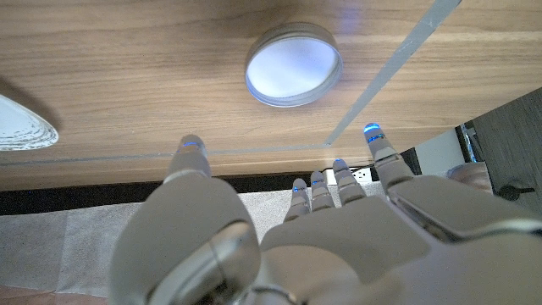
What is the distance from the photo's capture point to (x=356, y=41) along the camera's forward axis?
0.152 meters

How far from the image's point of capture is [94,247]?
51.8cm

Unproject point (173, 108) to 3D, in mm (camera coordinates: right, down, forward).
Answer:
(-118, -59, 224)

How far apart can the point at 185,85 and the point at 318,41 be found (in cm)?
13.2

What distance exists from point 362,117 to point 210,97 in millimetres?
214

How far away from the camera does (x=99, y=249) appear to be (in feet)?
1.698

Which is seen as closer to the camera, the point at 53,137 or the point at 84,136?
the point at 53,137

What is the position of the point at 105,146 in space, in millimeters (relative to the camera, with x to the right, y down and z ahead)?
(-280, -24, 316)

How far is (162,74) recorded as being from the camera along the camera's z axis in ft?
0.568

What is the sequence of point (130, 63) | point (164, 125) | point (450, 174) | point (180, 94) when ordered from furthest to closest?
point (450, 174)
point (164, 125)
point (180, 94)
point (130, 63)

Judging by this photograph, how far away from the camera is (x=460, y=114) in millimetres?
293

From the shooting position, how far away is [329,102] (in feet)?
0.773

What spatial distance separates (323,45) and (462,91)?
0.699 ft

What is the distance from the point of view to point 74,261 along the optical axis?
20.04 inches

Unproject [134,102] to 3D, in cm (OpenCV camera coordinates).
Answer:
(-15.5, -6.1, 21.1)

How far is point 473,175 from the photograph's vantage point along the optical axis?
59.0 centimetres

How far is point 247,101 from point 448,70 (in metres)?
0.215

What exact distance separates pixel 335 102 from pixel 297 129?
0.080m

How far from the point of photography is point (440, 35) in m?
0.153

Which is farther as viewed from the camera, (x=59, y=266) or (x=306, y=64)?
(x=59, y=266)

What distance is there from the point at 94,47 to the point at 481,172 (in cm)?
90.9

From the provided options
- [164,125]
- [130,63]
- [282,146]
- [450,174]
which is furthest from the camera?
[450,174]

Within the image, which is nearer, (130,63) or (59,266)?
(130,63)
